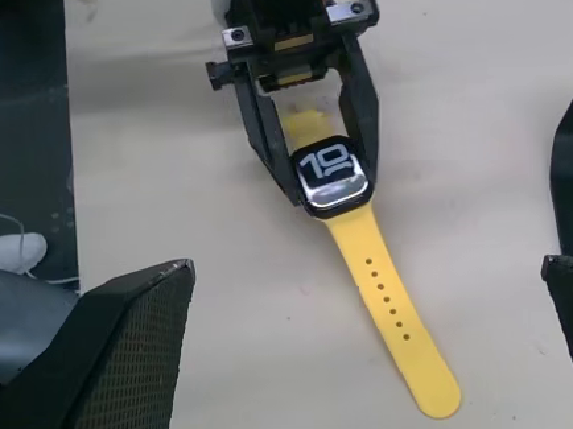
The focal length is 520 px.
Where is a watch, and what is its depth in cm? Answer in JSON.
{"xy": [336, 186], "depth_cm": 24.0}
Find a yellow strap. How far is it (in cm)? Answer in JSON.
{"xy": [357, 232], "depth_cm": 25.7}
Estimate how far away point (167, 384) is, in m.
0.08
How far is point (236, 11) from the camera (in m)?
0.24
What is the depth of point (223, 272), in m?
0.26
